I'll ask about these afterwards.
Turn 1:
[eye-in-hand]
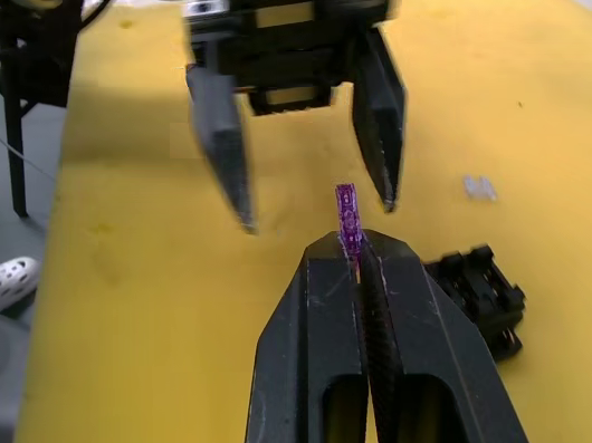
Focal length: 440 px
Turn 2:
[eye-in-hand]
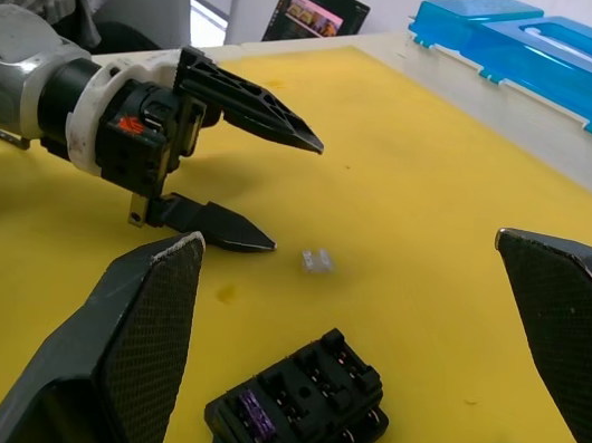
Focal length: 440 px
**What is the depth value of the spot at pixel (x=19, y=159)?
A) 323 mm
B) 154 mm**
A) 323 mm

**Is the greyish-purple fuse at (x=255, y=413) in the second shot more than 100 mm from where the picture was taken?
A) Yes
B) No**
A) Yes

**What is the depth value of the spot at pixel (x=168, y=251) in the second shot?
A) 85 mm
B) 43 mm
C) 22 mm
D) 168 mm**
A) 85 mm

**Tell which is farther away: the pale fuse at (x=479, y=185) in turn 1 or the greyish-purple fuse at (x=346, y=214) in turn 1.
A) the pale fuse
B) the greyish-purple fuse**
A) the pale fuse

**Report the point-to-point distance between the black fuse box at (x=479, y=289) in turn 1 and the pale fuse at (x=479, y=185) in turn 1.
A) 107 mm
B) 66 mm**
A) 107 mm

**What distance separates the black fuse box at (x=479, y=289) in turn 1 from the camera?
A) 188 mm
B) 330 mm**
A) 188 mm

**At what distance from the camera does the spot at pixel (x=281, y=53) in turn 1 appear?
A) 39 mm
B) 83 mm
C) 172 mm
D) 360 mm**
C) 172 mm

